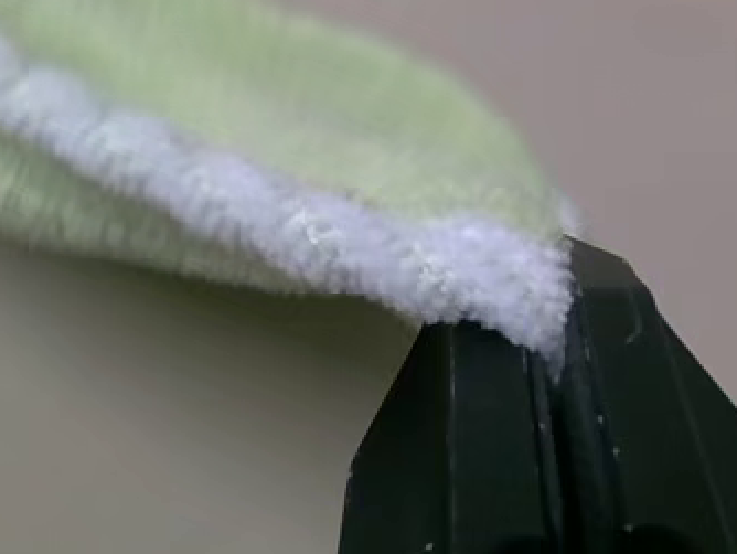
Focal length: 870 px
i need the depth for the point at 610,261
0.080 meters.

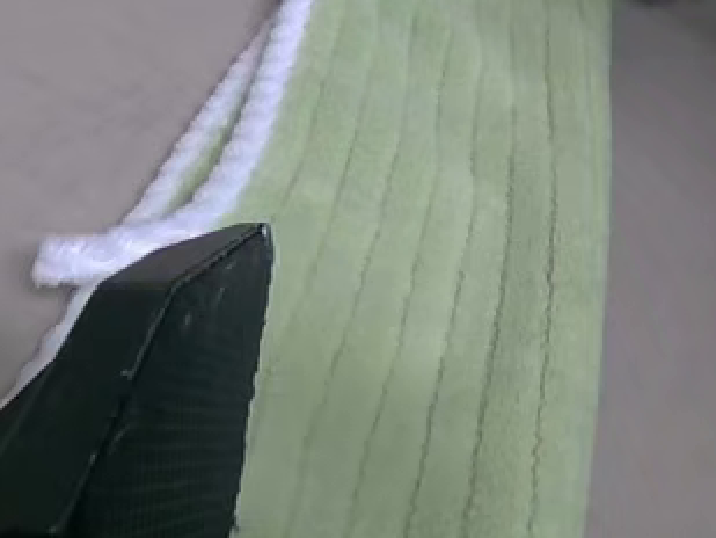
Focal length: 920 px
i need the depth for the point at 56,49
0.263 meters.

